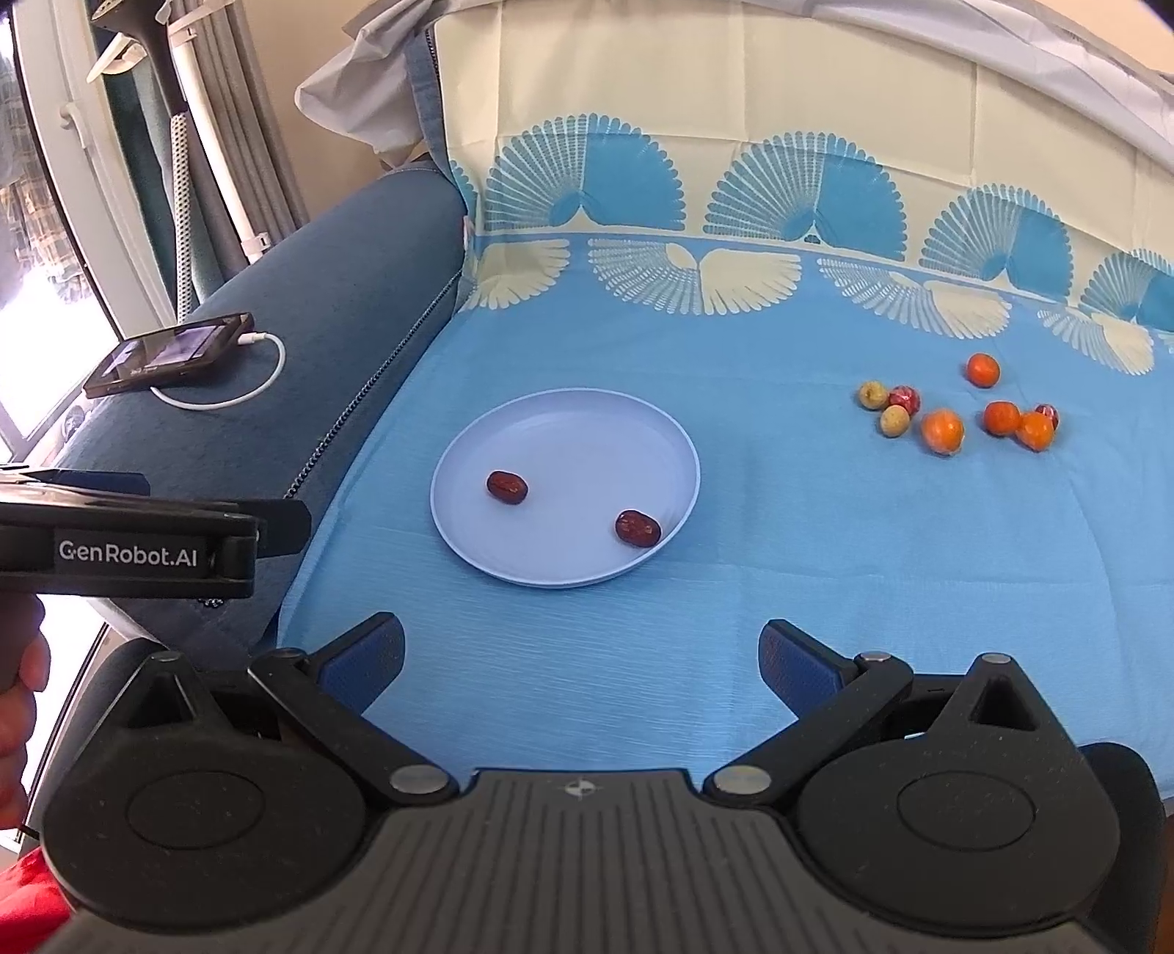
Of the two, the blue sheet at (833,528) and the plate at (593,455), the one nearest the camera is the blue sheet.
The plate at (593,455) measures 20 centimetres across.
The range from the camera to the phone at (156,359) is 32 centimetres.
